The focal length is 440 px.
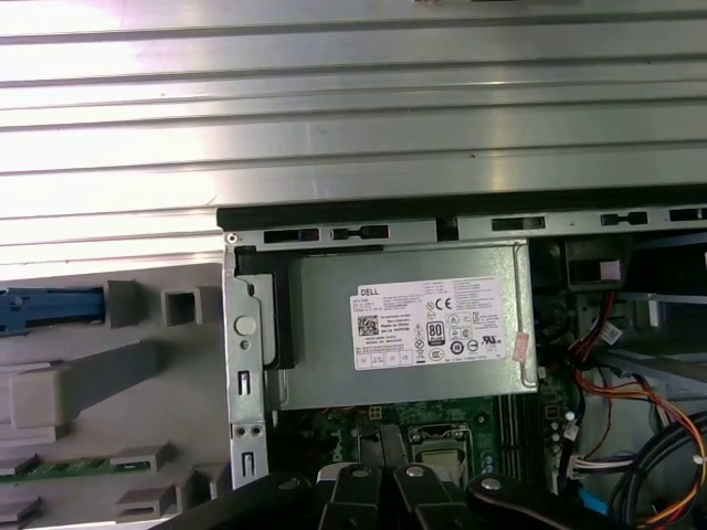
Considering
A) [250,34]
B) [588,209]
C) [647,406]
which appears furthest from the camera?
[250,34]

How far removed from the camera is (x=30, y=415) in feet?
0.74

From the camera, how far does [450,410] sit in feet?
1.18

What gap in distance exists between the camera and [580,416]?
350 millimetres

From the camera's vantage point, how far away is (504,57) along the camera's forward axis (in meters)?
0.39

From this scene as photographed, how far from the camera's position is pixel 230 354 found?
0.668 feet

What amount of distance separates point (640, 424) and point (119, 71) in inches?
21.17

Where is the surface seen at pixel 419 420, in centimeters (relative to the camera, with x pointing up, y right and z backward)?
(-12.3, 5.4, -35.9)

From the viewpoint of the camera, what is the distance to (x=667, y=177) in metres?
0.39

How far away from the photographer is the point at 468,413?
0.36m

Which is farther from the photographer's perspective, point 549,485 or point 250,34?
point 250,34

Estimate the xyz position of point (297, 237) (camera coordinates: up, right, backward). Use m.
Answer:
(0.016, -0.027, -0.212)

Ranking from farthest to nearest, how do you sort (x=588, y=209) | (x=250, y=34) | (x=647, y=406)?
(x=250, y=34)
(x=647, y=406)
(x=588, y=209)

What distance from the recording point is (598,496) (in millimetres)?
332

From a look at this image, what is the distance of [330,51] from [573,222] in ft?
0.90

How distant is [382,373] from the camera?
0.22m

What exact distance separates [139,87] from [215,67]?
0.07 metres

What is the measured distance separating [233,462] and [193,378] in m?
0.18

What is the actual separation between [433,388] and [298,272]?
0.09 metres

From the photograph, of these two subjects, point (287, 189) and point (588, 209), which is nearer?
point (588, 209)

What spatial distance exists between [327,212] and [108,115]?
0.28m

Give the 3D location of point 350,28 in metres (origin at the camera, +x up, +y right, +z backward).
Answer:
(0.216, -0.003, -0.387)
